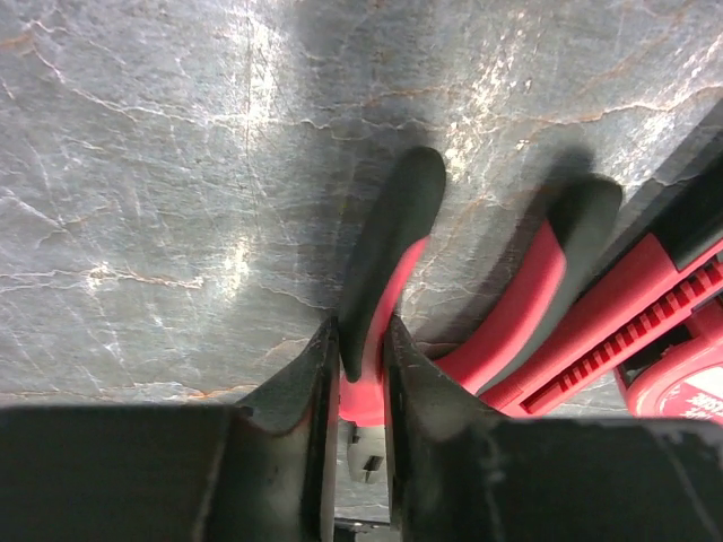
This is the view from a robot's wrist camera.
The distance from the camera to the spot at (545, 248) is 11 centimetres.
Looking through the camera, the spot at (114, 185) is about 11 centimetres away.
The camera is separated from the spot at (199, 223) by 12 centimetres.
